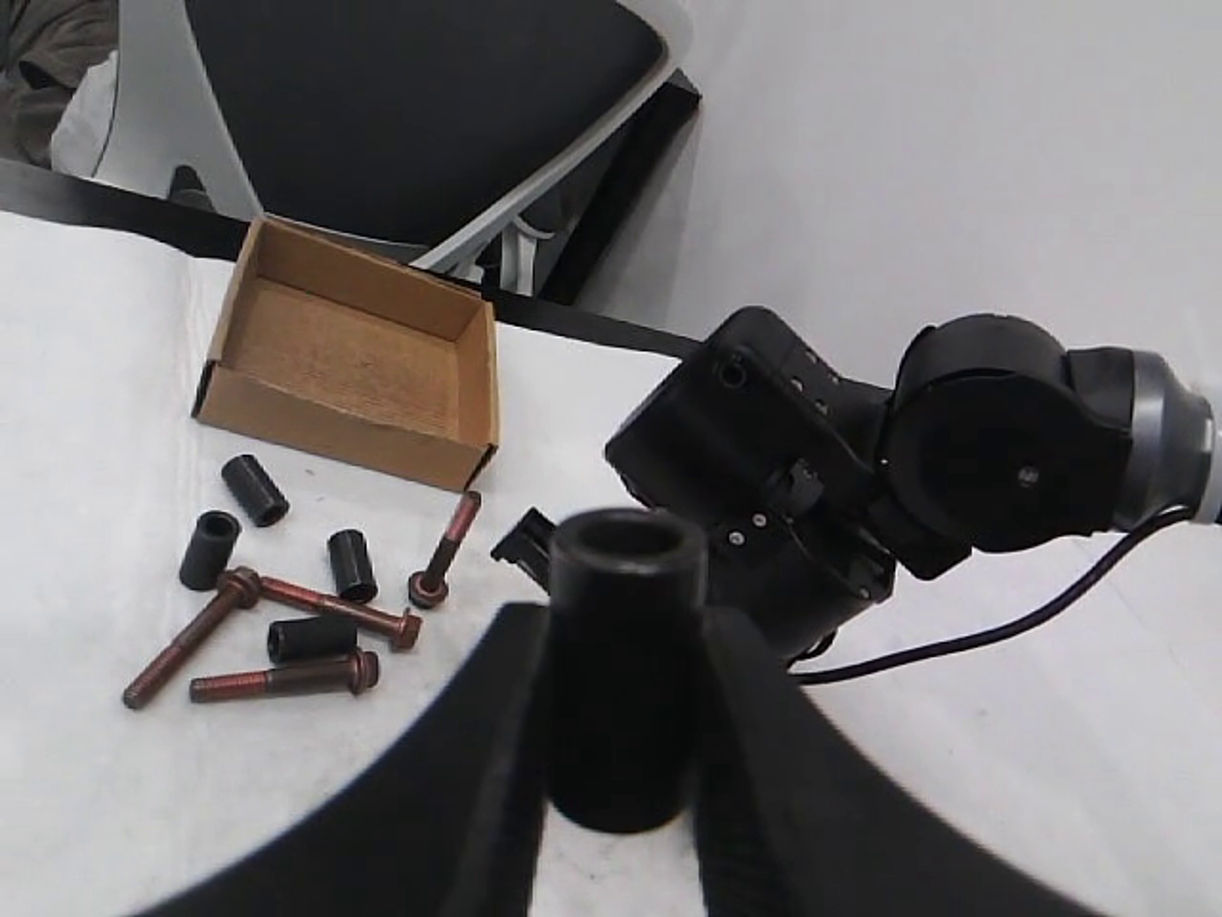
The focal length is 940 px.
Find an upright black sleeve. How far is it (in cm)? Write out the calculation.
Position in the image: (625, 734)
Edge pixels: (615, 833), (631, 509)
Size in the image = sqrt((631 - 615)^2 + (833 - 509)^2) = 324 px
Real size: about 3.7 cm
Distance = focal length * real size / size in the image = 940 * 3.7 / 324 = 10.7 cm
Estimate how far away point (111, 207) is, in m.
0.586
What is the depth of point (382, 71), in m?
0.766
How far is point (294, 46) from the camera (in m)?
0.721
